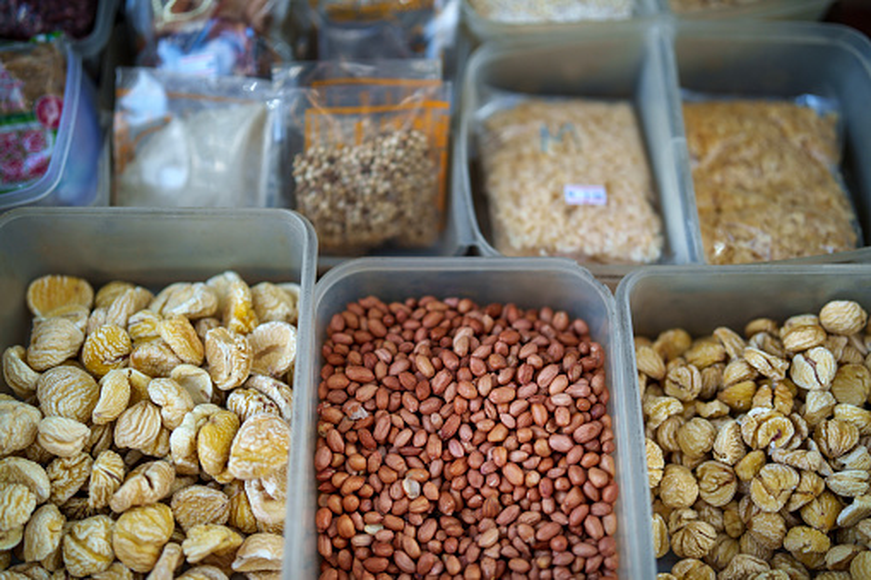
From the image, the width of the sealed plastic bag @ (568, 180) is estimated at 13.0 cm.
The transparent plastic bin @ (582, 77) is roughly 15.2 cm across.
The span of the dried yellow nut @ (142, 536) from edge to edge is 2.3 cm.
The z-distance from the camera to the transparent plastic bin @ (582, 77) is 68.0 cm.
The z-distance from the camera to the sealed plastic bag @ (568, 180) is 61.2 cm.
